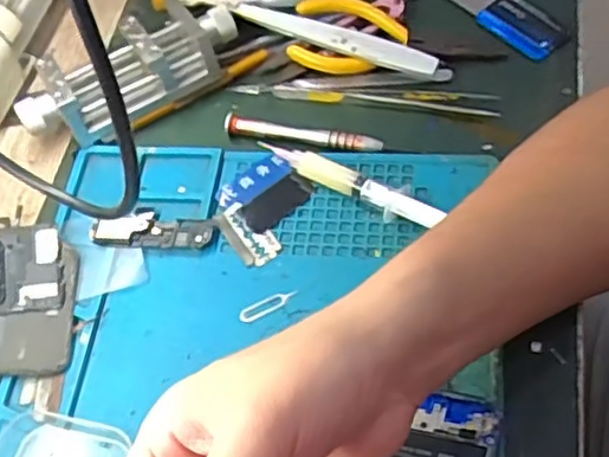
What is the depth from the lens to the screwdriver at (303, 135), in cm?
41.7
